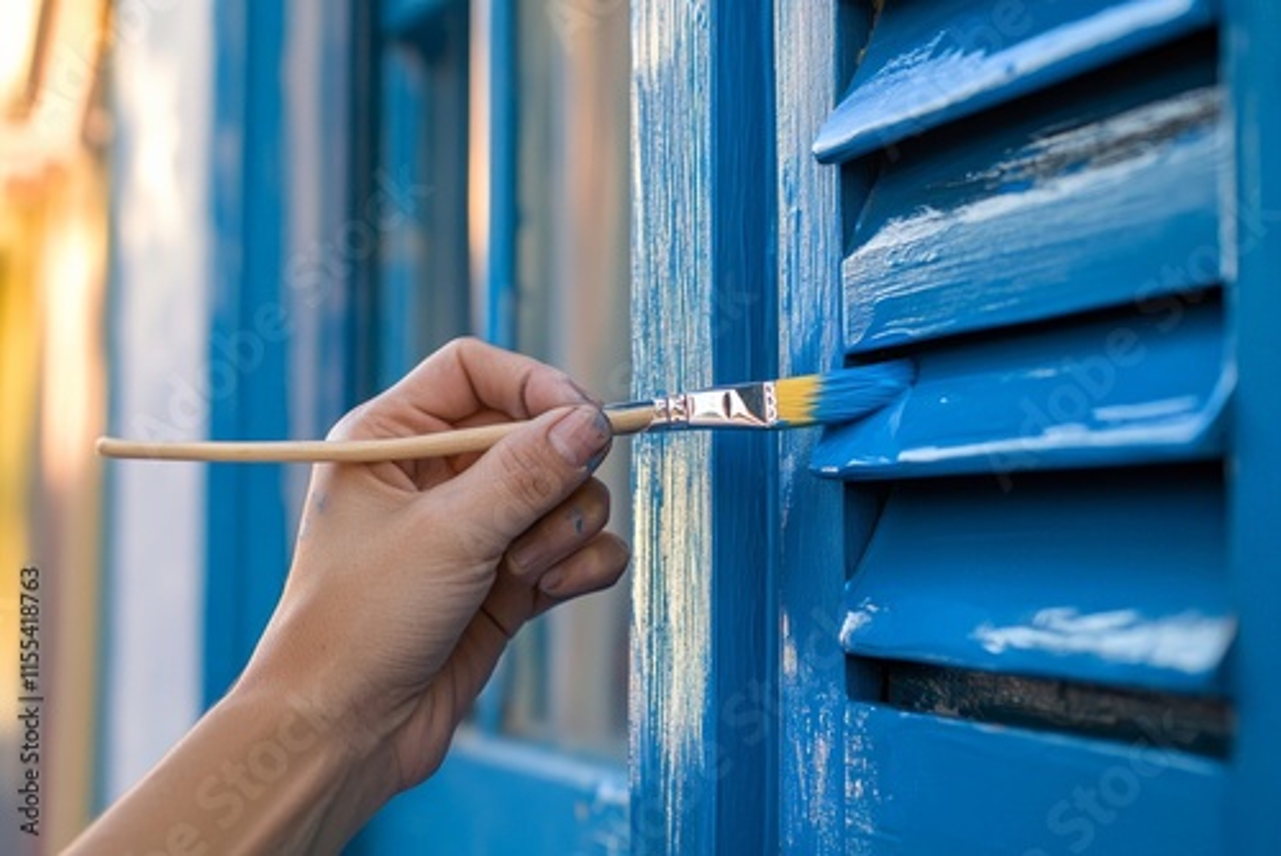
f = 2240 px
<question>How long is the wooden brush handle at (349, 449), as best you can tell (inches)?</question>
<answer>It comes to about 5.7 in.</answer>
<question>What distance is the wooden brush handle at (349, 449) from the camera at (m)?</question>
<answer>The depth is 0.592 m.</answer>
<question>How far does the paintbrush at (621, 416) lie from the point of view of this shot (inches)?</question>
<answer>That's 22.6 in.</answer>
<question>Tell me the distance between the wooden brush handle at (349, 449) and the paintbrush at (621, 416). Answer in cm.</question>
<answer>The distance is about 7.5 cm.</answer>
